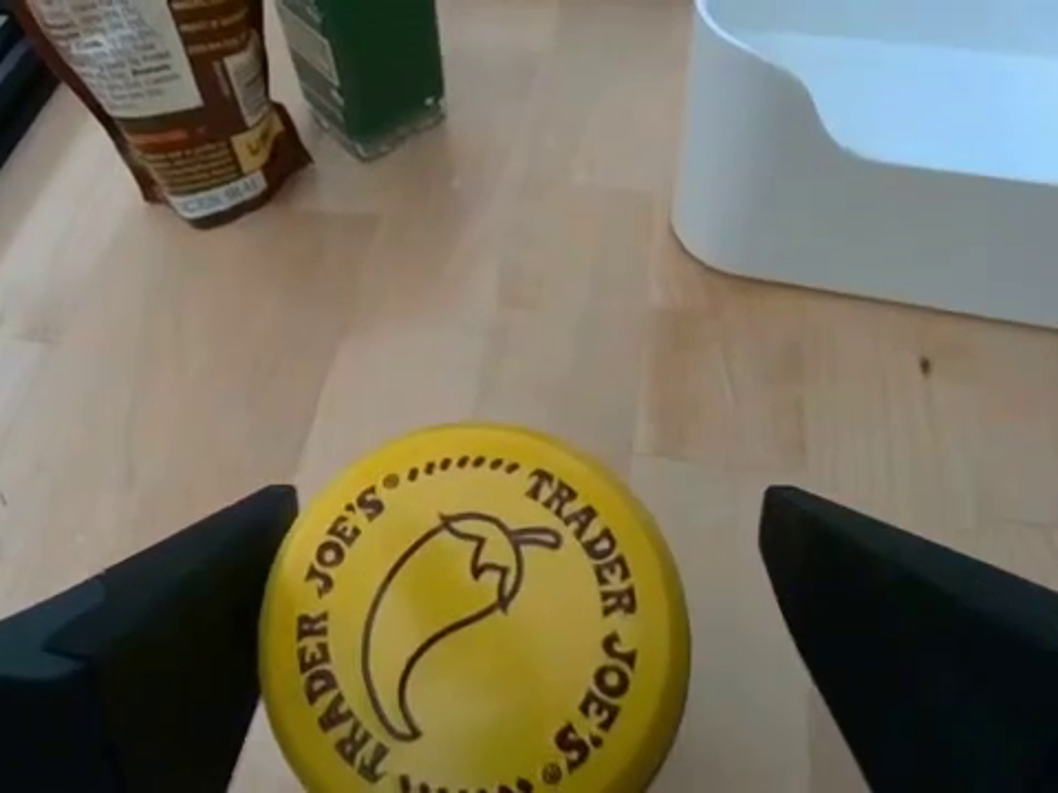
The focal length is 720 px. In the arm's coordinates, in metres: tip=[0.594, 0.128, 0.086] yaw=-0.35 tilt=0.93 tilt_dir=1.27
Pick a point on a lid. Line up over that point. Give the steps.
Lid: pixel (413, 507)
Where the gripper would land: (530, 528)
Error right in the picture ≈ -0.014 m
Error up in the picture ≈ -0.009 m (measured parallel to the ground, though from here the point appears above the landing spot)
Picture right, in the arm's axes = (cos(yaw), sin(yaw)) = (cos(-0.35), sin(-0.35)) = (0.939, -0.343)
Picture up, in the arm's axes = (-sin(yaw), cos(yaw)) = (0.343, 0.939)
Move = error right × picture right + error up × picture up = -0.014 × (0.939, -0.343) + (-0.009) × (0.343, 0.939) = (-0.016, -0.004) m
Goal = tip + move = (0.594, 0.128) + (-0.016, -0.004) = (0.578, 0.124) m
Length of the move = √((-0.016)² + (-0.004)²) = 0.016 m
Lined up before the move (within 0.02 m)? 0.016 < 0.02, so yes
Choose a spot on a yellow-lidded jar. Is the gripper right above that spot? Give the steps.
Yellow-lidded jar: pixel (474, 606)
Where the gripper would land: (530, 528)
Error right in the picture ≈ -0.007 m
Error up in the picture ≈ -0.021 m
Picture right, in the arm's axes = (cos(yaw), sin(yaw)) = (cos(-0.35), sin(-0.35)) = (0.939, -0.343)
Picture up, in the arm's axes = (-sin(yaw), cos(yaw)) = (0.343, 0.939)
Move = error right × picture right + error up × picture up = -0.007 × (0.939, -0.343) + (-0.021) × (0.343, 0.939) = (-0.014, -0.017) m
Goal = tip + move = (0.594, 0.128) + (-0.014, -0.017) = (0.580, 0.111) m
Length of the move = √((-0.014)² + (-0.017)²) = 0.022 m
Lined up (within 0.02 m)? 0.022 ≥ 0.02, so no
